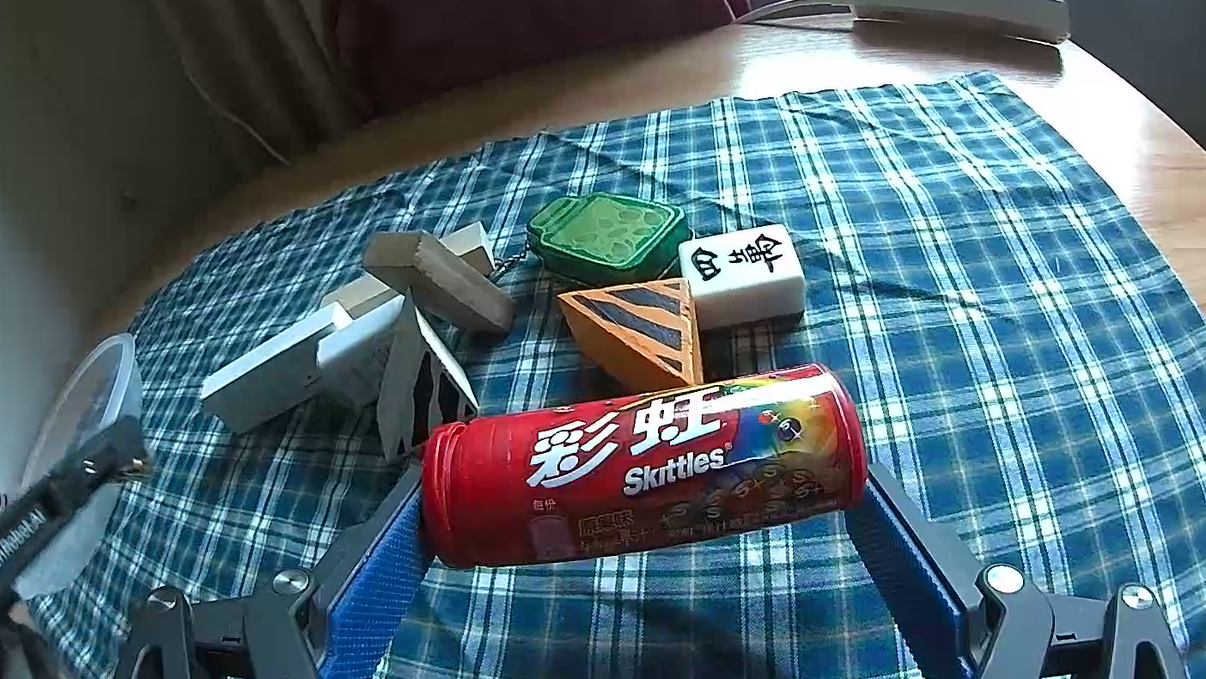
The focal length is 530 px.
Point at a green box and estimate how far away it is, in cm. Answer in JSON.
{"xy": [593, 238], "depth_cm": 19.4}
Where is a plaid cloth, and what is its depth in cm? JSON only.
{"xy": [1022, 354], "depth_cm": 14.1}
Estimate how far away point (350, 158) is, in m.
0.399
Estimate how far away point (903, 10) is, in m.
0.335
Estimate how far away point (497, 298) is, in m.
0.194
